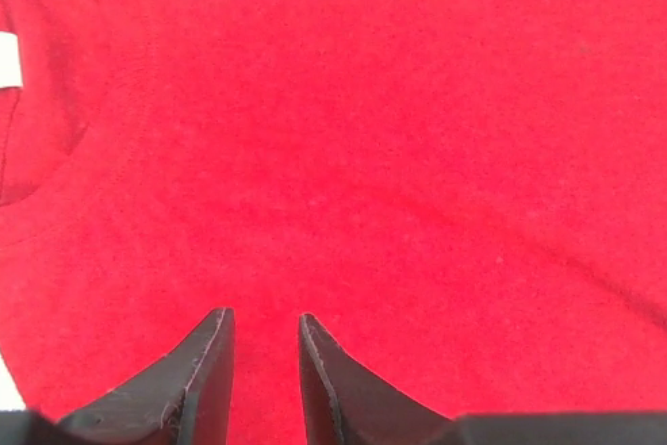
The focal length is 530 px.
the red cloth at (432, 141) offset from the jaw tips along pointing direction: 0.10 m.
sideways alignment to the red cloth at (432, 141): Right: 0.07 m.
